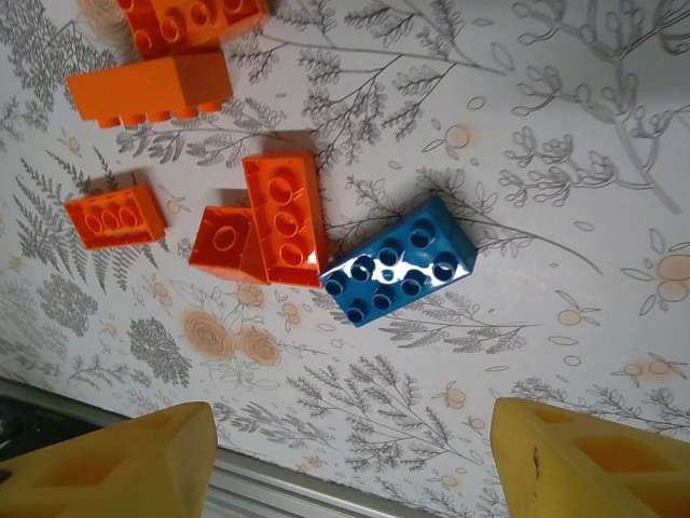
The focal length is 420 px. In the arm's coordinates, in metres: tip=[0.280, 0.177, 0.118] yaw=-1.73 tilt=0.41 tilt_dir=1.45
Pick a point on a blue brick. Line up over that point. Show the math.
Blue brick: at (399, 275)
Where the gripper would land: (438, 258)
Error right in the picture ≈ -0.016 m
Error up in the picture ≈ -0.012 m
Picture right, in the arm's axes = (cos(yaw), sin(yaw)) = (cos(-1.73), sin(-1.73)) = (-0.159, -0.987)
Picture up, in the arm's axes = (-sin(yaw), cos(yaw)) = (0.987, -0.159)
Move = error right * picture right + error up * picture up = -0.016 * (-0.159, -0.987) + (-0.012) * (0.987, -0.159) = (-0.009, 0.018) m
Target = tip + move = (0.280, 0.177) + (-0.009, 0.018) = (0.271, 0.195) m
Distance to move = sqrt((-0.009)^2 + 0.018^2) = 0.02012 m
Lined up before moving (within 0.02 m)? 0.02012 >= 0.02, so no
